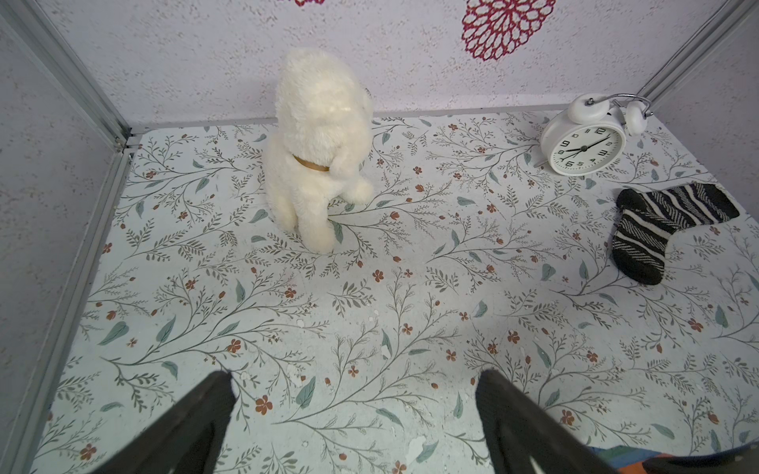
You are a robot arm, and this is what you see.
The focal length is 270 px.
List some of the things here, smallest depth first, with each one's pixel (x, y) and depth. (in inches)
- white plush dog: [324, 113], 10.0 in
- white alarm clock: [586, 138], 16.9 in
- black striped sock: [639, 242], 17.0 in

